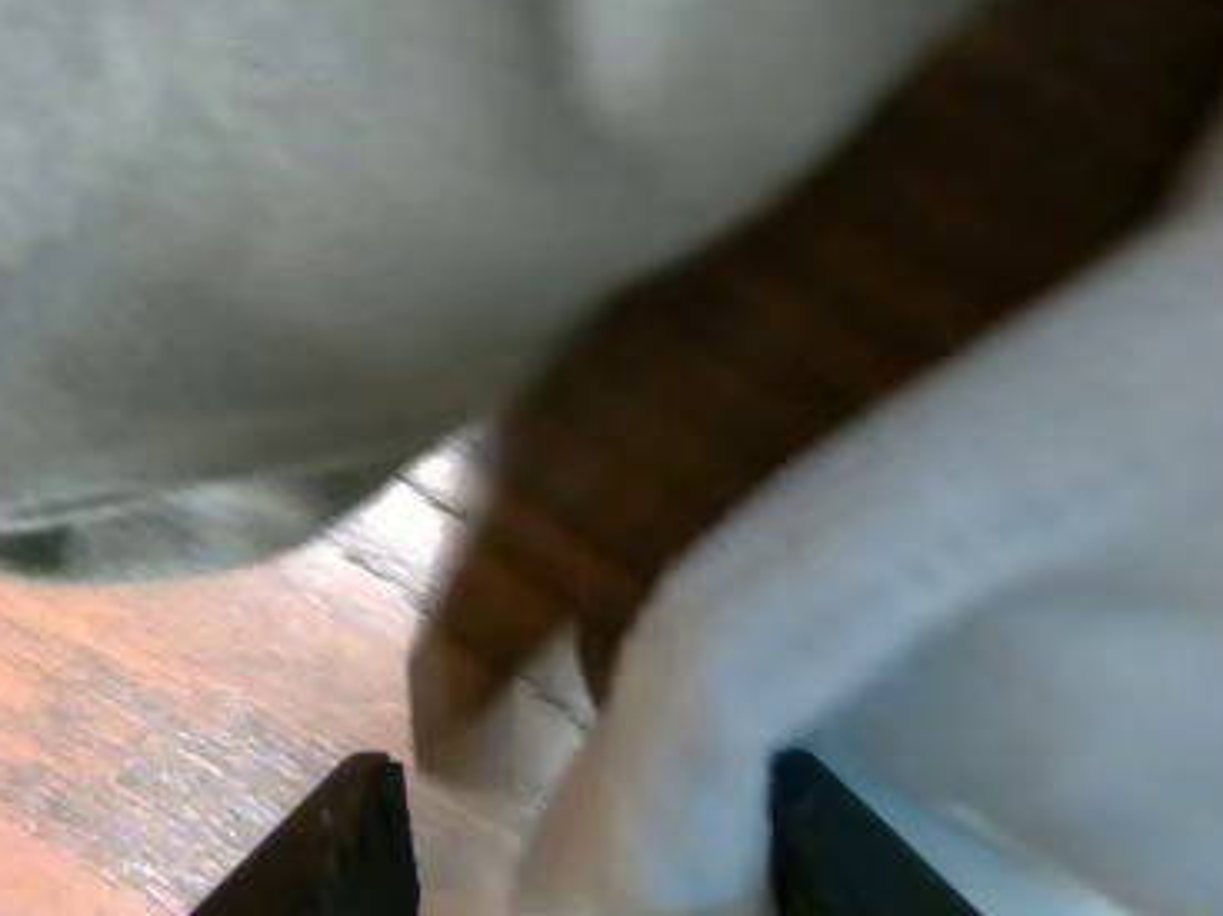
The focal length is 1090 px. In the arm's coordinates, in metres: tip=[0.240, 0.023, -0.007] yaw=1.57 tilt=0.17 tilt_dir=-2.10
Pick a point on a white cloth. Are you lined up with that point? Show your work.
White cloth: at (1178, 607)
Going straight down, the gripper lands at: (580, 763)
Gap right in the image ≈ 0.047 m
Gap up in the image ≈ 0.023 m
Image right, in the arm's axes = (cos(yaw), sin(yaw)) = (cos(1.57), sin(1.57)) = (0.001, 1.000)
Image up, in the arm's axes = (-sin(yaw), cos(yaw)) = (-1.000, 0.001)
Move = gap right × image right + gap up × image up = 0.047 × (0.001, 1.000) + 0.023 × (-1.000, 0.001) = (-0.023, 0.047) m
New position = tip + move = (0.240, 0.023) + (-0.023, 0.047) = (0.217, 0.070) m
Distance to move = √((-0.023)² + 0.047²) = 0.052 m
Lined up (within 0.02 m)? 0.052 ≥ 0.02, so no
